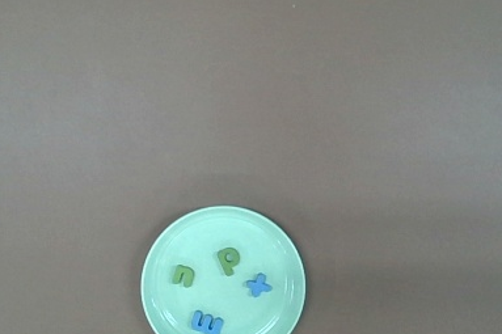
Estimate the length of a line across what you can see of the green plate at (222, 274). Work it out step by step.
Real size ≈ 19.8 cm
Edge pixels: (142, 286), (304, 286)
Size in pixels = 304 - 142 = 162 px
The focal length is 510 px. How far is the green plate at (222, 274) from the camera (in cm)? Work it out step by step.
Distance from the camera = focal length × real size / size in pixels = 510 × 19.8 / 162 = 62.3 cm
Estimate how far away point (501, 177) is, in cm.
64.4
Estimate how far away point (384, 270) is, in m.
0.65
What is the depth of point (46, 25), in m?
0.62
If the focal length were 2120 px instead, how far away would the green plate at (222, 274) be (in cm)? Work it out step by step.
Distance from the camera = focal length × real size / size in pixels = 2120 × 19.8 / 162 = 259.1 cm
